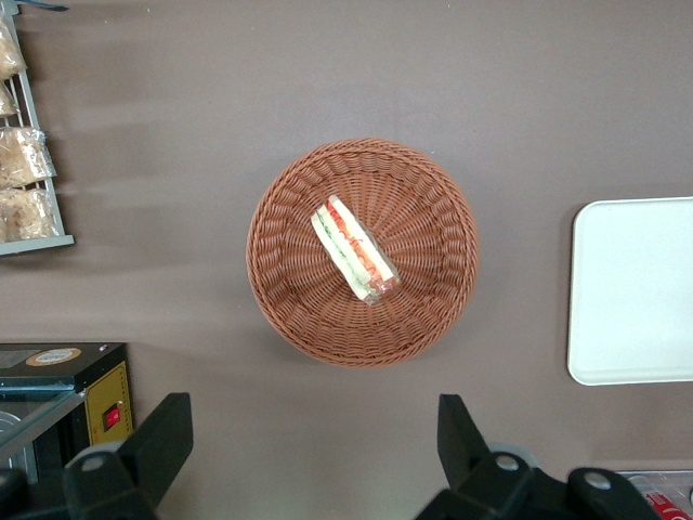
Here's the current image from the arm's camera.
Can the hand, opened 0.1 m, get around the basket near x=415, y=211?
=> no
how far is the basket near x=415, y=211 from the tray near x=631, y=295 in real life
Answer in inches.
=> Close to 13.1 in.
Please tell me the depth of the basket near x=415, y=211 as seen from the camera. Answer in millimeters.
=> About 562 mm from the camera.
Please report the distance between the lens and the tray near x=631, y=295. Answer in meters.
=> Close to 0.590 m.
